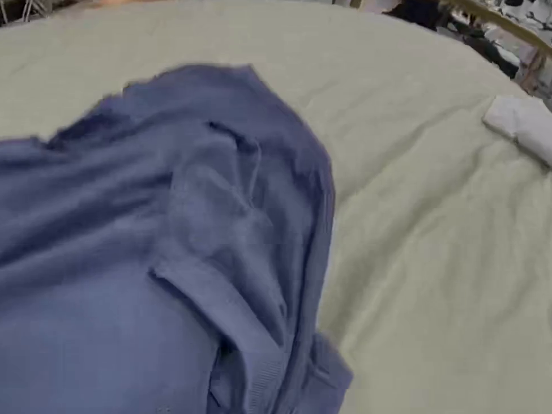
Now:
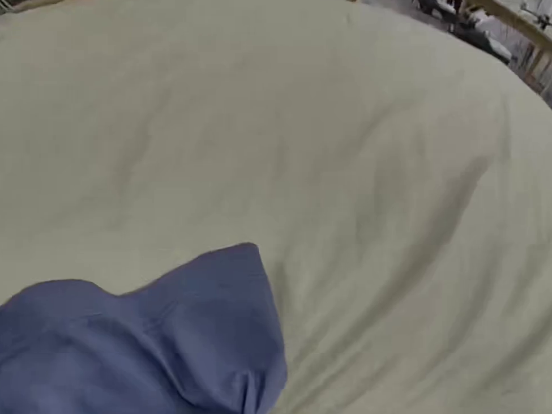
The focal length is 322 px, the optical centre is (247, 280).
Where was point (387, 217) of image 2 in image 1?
[321, 71]
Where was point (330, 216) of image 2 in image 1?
[294, 69]
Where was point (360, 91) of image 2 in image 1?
[322, 40]
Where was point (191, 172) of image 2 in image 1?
[236, 57]
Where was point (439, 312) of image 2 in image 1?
[341, 92]
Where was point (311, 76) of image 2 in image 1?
[296, 35]
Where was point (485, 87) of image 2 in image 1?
[427, 48]
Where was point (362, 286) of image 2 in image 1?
[304, 83]
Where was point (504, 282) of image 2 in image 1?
[386, 95]
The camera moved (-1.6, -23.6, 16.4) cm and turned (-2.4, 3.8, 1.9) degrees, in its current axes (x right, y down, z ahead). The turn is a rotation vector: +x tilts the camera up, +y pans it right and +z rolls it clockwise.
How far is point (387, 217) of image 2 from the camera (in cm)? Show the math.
Match in image 1: (321, 71)
Lens distortion: too large to triangulate
Estimated depth ≈ 16.1 cm
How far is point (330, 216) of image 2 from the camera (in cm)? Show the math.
Match in image 1: (294, 69)
Lens distortion: too large to triangulate
Estimated depth ≈ 15.7 cm
